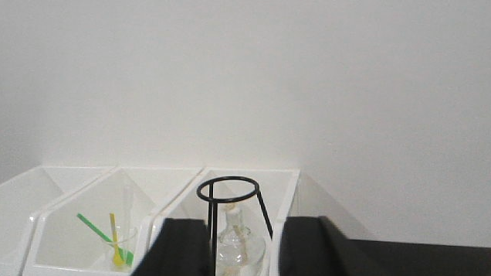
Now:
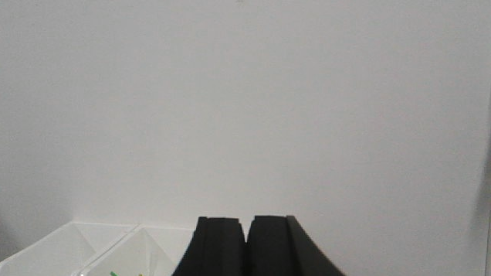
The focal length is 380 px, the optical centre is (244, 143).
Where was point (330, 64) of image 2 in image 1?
out of view
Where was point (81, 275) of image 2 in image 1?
[42, 218]
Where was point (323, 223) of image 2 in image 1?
[331, 152]
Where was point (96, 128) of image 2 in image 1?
[57, 52]
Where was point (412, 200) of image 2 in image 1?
[441, 119]
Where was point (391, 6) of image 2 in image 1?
out of view
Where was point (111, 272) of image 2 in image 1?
[78, 214]
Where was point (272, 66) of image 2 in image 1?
out of view
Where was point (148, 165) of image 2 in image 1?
[122, 94]
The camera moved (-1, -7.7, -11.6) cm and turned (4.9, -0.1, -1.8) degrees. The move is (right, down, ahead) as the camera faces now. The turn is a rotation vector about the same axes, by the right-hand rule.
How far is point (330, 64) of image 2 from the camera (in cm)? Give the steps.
In image 1: out of view, so can't triangulate
Depth by eye ≈ 64.2 cm
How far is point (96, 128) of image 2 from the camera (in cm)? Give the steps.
In image 1: (57, 52)
Lens distortion: small
Without the rotation = (57, 52) rotated by (-4.9, 0.1, 1.8) degrees = (63, 80)
Disparity in y = 80 - 128 = -48 px
Pixels from centre = 80 - 143 = -63 px
Depth = (focal length × move down - pixels from centre × move ahead) / disparity = (380 × (-7.7) - (-63) × (-11.6)) / (-48) = (-2926 - 730.8) / (-48) = -3656.8 / (-48) = 76.2 cm
